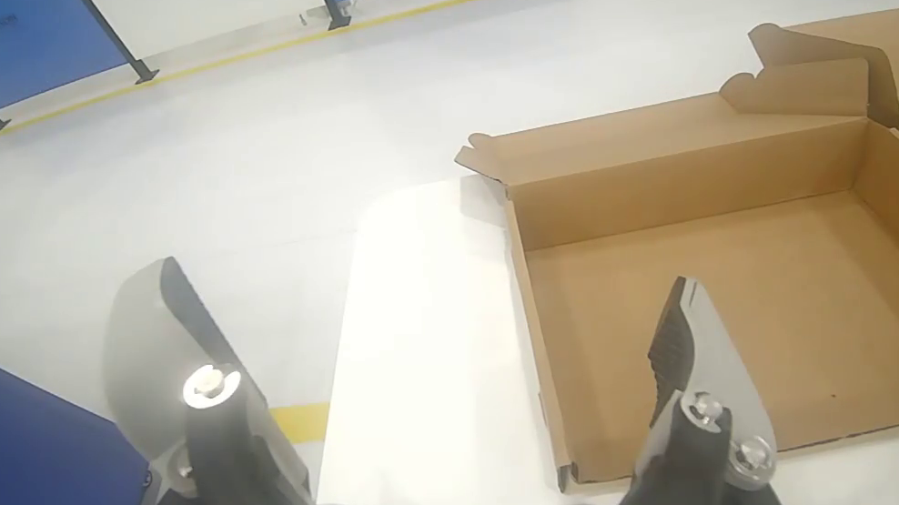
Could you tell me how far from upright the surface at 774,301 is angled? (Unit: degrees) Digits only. 89
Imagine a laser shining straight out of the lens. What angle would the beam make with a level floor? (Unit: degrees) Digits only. 47
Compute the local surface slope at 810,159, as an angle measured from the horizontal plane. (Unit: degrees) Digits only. 77
